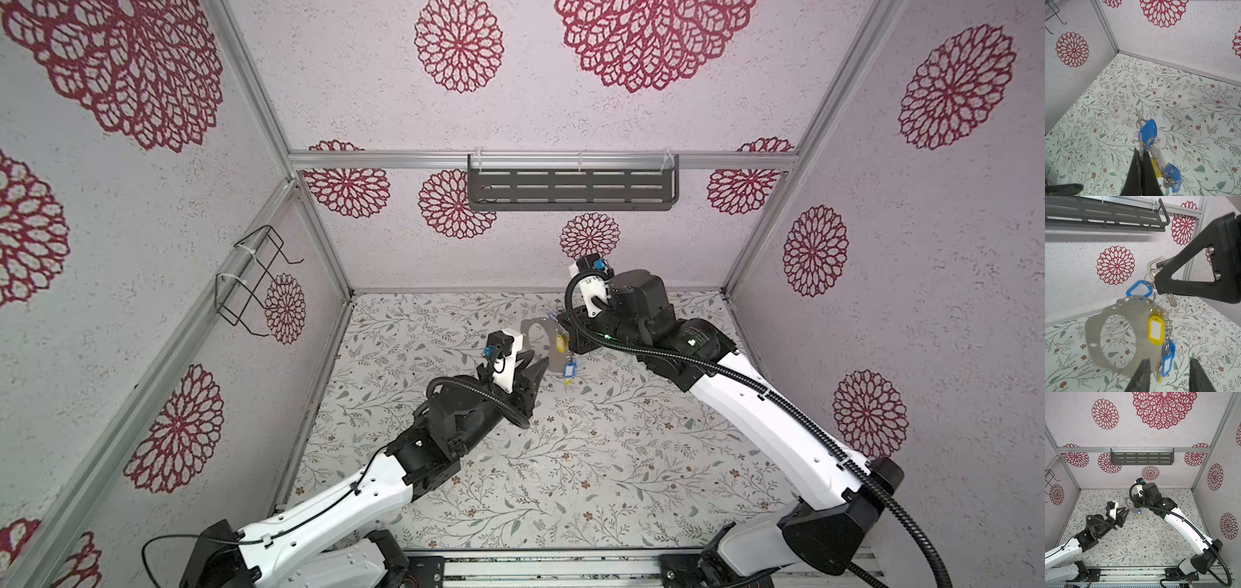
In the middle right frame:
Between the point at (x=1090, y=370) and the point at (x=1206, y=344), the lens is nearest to the point at (x=1090, y=370).
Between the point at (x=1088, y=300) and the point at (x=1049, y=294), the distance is 0.133m.
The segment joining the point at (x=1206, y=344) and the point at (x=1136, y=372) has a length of 0.507m.
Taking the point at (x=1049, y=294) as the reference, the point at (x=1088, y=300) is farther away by 0.085m.
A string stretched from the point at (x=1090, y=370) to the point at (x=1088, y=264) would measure 0.344m.
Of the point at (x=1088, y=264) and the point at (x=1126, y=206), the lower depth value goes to the point at (x=1126, y=206).
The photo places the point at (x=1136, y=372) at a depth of 0.083m.
